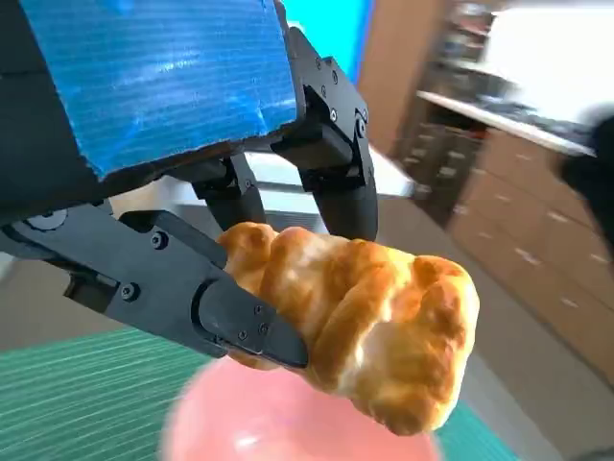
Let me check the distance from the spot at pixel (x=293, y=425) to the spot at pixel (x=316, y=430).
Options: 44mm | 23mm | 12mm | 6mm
23mm

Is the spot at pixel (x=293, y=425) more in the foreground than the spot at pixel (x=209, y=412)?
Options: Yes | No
No

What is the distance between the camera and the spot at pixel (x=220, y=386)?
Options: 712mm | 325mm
325mm

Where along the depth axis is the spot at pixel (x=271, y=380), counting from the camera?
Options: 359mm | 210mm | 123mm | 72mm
359mm

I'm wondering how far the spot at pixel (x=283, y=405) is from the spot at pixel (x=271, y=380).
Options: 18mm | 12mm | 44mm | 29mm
29mm

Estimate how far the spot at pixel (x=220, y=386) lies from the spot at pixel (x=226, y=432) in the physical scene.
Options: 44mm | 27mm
44mm

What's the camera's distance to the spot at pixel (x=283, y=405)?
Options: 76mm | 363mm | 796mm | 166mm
363mm

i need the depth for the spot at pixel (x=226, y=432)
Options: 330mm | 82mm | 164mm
330mm

